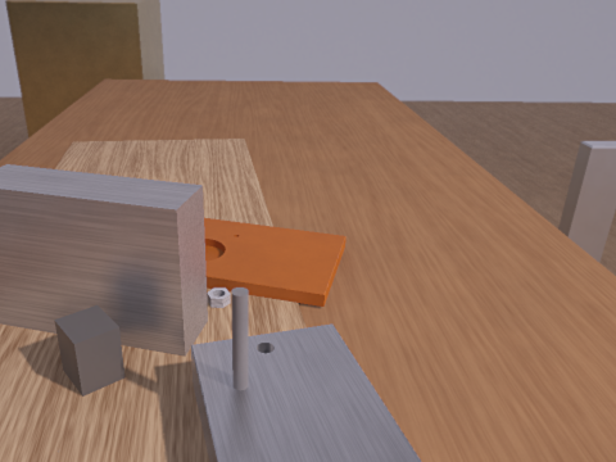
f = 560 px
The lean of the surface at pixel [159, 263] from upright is 0 deg.
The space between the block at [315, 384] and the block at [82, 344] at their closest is 0.035 m.
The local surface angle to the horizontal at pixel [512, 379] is 0 deg.
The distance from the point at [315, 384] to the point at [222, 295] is 0.121 m.
